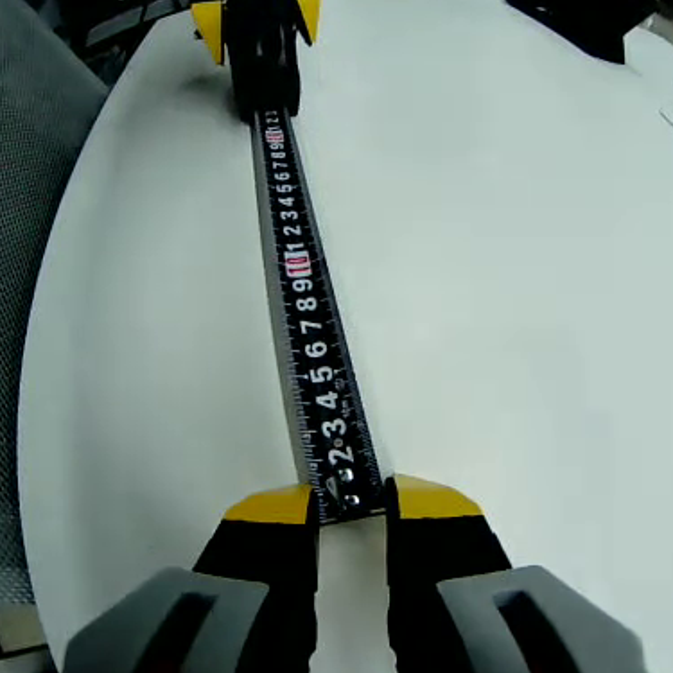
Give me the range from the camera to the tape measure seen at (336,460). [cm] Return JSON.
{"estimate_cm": 12}
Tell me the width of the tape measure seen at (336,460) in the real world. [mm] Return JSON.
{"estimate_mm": 27}
